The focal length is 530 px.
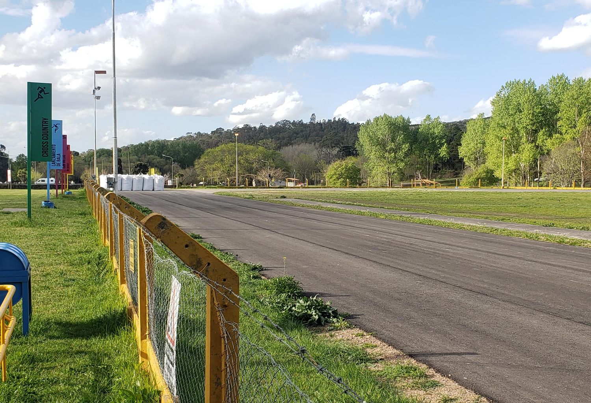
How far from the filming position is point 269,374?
4574 mm

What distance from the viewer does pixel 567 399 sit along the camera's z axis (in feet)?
14.2

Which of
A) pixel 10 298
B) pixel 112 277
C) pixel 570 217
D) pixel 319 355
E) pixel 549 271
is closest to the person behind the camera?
pixel 10 298

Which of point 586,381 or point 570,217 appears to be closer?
point 586,381

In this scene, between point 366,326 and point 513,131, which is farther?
point 513,131

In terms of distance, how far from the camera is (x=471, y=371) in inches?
195

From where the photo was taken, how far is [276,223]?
2014cm

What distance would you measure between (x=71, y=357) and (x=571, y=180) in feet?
243

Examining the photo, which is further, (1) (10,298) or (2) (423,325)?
(2) (423,325)

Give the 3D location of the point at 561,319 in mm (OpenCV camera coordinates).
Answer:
(3419, 1513, 6793)

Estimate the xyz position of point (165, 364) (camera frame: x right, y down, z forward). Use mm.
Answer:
(-898, 1128, 3648)

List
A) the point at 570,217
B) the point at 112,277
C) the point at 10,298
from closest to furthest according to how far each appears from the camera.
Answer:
the point at 10,298, the point at 112,277, the point at 570,217

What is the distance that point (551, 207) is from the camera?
31.3 metres

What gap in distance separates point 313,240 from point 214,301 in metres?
12.2

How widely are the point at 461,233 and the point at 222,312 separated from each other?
50.0 ft

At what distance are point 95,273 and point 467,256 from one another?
25.6 ft

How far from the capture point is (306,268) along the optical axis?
34.0 feet

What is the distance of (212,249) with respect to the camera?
1248 centimetres

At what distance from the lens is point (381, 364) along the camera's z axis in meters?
5.11

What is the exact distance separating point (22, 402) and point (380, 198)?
1605 inches

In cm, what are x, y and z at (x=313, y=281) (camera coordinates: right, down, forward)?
(30, 137, 905)

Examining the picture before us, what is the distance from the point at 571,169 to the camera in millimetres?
67750

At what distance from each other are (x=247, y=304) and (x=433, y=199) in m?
40.4
